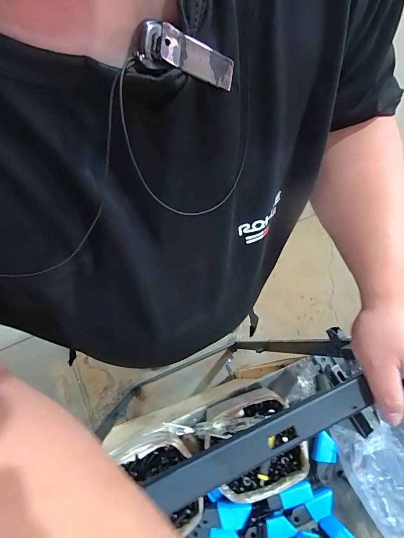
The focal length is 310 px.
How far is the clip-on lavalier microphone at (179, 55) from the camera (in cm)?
16.4
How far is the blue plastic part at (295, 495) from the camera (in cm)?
51.0
